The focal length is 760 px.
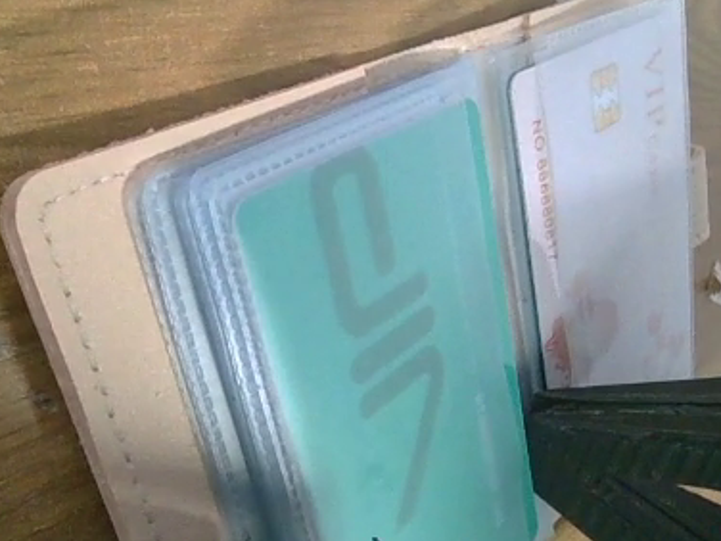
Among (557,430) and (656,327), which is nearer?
(557,430)

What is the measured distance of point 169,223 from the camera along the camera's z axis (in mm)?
82

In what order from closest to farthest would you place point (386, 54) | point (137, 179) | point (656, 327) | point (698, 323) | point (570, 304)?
point (137, 179) → point (386, 54) → point (570, 304) → point (656, 327) → point (698, 323)

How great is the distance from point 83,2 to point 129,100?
1.2 cm

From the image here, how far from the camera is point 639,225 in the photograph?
164 mm

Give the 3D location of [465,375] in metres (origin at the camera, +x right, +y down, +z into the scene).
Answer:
(0.017, 0.017, 0.122)

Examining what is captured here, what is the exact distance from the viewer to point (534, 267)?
5.53 inches

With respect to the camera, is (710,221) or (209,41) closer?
(209,41)

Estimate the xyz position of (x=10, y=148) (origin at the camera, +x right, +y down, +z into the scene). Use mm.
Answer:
(-37, -13, 78)

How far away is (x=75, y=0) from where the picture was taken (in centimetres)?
8.3

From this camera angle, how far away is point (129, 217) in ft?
0.265

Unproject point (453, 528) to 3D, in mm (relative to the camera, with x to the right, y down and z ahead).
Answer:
(15, 42, 122)

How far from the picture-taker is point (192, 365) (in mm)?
87

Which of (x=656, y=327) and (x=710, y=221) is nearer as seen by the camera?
(x=656, y=327)

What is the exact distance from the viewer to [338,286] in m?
0.098

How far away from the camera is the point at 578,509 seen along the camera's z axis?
139 millimetres

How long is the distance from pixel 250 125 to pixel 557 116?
0.067 metres

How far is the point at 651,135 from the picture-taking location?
163 millimetres

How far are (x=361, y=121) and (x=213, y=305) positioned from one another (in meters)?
0.033

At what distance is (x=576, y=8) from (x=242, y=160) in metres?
0.093

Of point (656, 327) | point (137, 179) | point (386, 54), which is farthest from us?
point (656, 327)

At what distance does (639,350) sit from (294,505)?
0.340ft
